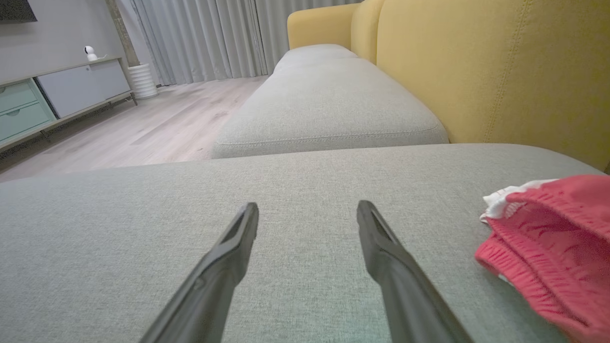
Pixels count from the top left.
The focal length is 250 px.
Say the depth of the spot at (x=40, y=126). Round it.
Depth: 173 cm.
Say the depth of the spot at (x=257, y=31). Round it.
Depth: 325 cm.
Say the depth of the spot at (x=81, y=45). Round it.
Depth: 241 cm.
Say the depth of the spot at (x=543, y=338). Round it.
Depth: 13 cm.
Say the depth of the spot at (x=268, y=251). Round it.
Depth: 20 cm.
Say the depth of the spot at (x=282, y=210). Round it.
Depth: 24 cm.
